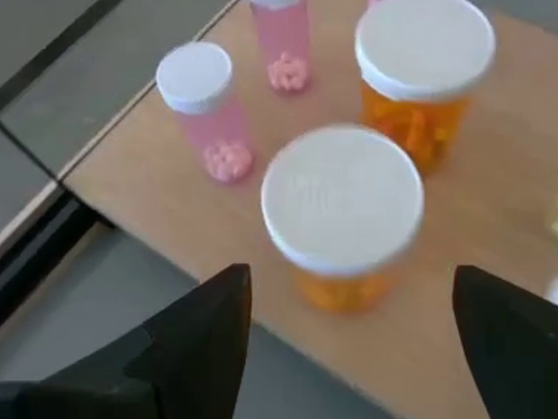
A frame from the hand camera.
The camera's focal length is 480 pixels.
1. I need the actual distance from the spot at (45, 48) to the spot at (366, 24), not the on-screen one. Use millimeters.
1657 millimeters.
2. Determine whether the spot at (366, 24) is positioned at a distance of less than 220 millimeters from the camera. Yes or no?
Yes.
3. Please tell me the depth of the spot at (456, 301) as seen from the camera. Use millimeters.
103 millimeters.
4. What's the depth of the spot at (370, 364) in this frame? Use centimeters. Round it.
17 centimeters.
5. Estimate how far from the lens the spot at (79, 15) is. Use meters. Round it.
1.60 meters.
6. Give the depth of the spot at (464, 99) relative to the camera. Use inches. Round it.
6 inches.
